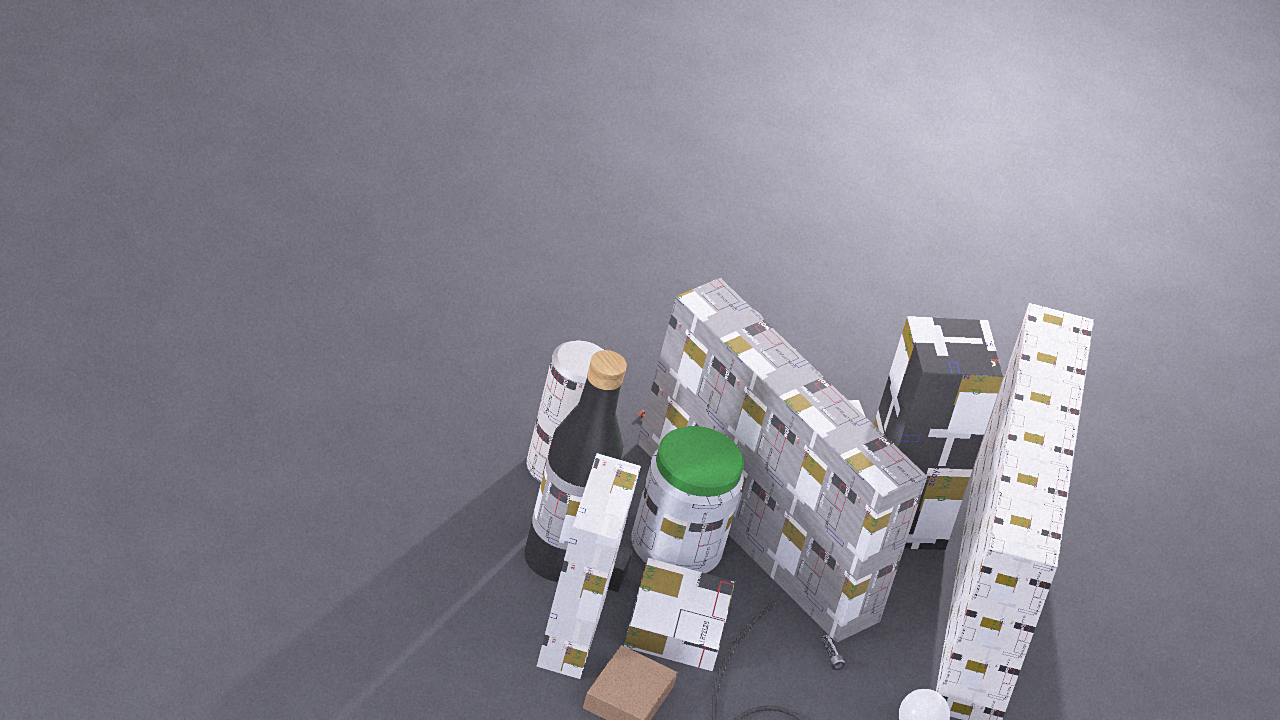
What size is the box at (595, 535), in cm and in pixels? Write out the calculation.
True span ~ 19.0 cm
Endpoints: (559, 672), (616, 459)
Span in the image = sqrt((616 - 559)**2 + (672 - 459)**2) = 220 px
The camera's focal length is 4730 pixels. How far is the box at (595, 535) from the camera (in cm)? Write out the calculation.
Distance from the camera = focal length * true span / span in the image = 4730 * 19.0 / 220 = 408.5 cm
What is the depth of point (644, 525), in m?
4.045
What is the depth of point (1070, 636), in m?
4.104
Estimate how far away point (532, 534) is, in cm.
402.2
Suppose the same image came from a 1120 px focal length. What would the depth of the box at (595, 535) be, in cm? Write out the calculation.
Distance from the camera = focal length * true span / span in the image = 1120 * 19.0 / 220 = 96.7 cm
